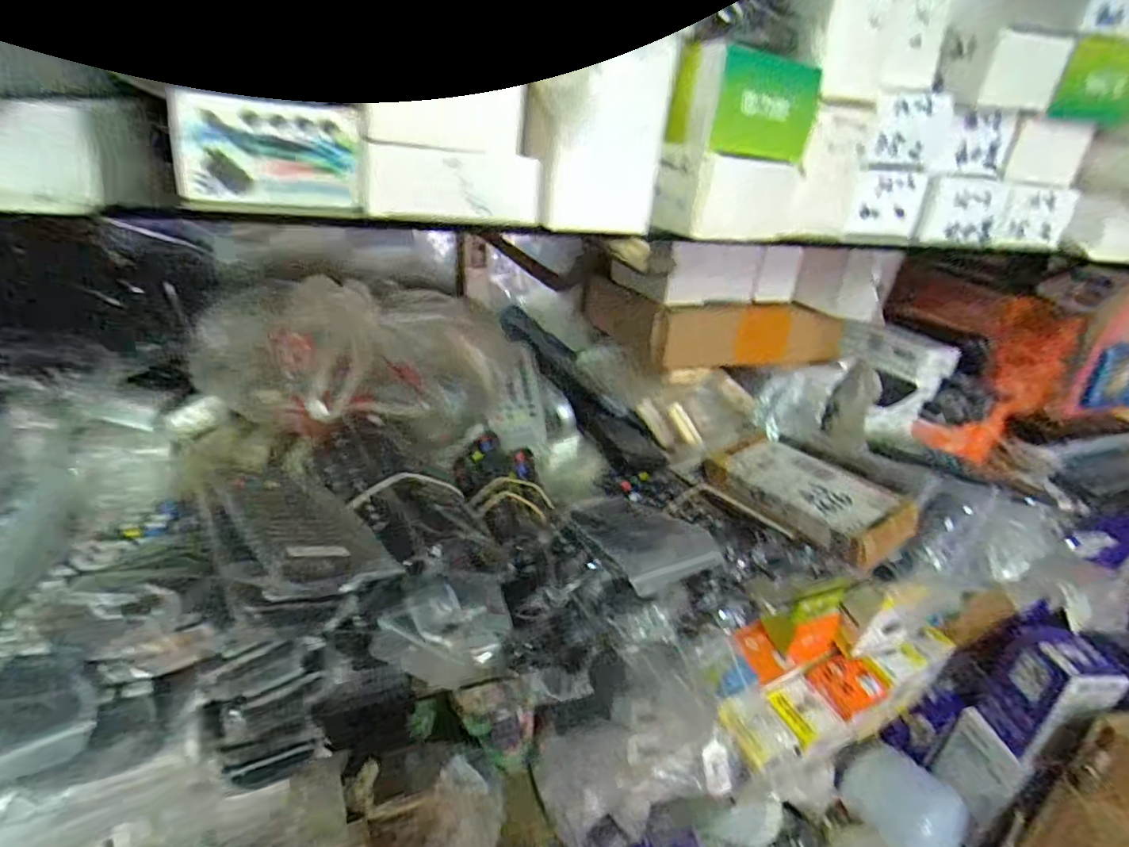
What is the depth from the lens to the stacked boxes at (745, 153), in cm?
30.8
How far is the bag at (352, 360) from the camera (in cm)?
43.8
